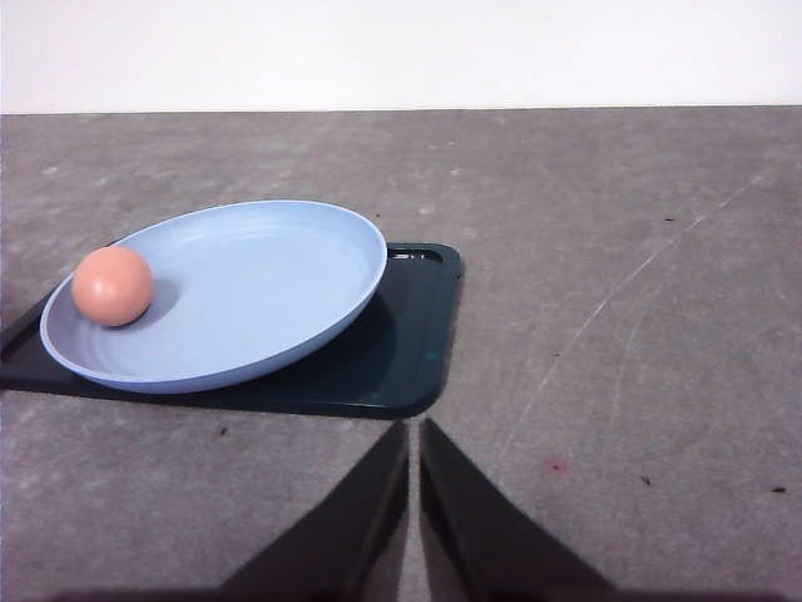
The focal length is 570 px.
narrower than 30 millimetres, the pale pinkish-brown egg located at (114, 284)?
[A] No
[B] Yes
A
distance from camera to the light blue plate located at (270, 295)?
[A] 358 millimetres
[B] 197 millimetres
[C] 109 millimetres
A
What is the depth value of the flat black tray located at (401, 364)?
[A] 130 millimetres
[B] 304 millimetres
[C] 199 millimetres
B
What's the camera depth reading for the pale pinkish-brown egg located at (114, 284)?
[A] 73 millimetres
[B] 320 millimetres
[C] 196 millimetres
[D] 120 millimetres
B
